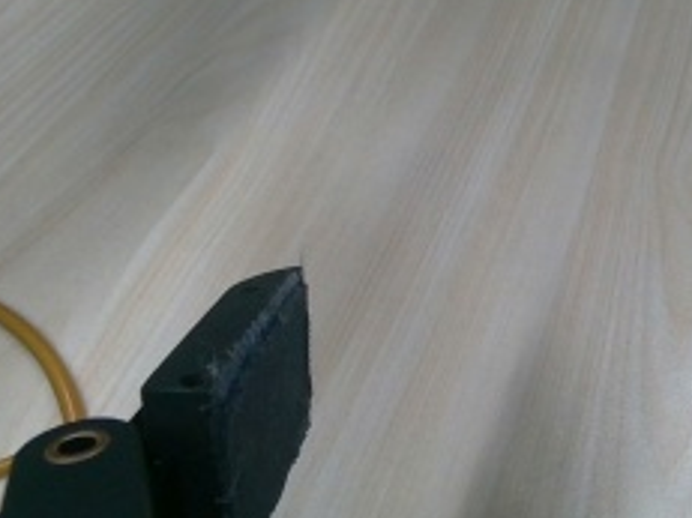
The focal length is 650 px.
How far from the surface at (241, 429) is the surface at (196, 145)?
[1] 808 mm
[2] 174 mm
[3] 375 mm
[2] 174 mm
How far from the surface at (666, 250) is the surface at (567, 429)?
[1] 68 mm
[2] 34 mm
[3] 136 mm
[1] 68 mm
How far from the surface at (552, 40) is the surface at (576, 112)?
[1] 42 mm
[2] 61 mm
[1] 42 mm
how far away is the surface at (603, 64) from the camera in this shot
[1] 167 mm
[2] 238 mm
[2] 238 mm
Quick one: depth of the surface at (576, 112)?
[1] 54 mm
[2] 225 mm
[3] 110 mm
[2] 225 mm
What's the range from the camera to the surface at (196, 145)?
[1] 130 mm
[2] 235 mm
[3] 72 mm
[2] 235 mm
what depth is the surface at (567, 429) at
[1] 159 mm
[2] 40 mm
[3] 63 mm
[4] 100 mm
[1] 159 mm
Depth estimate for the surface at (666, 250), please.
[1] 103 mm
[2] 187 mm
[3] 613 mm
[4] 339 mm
[2] 187 mm
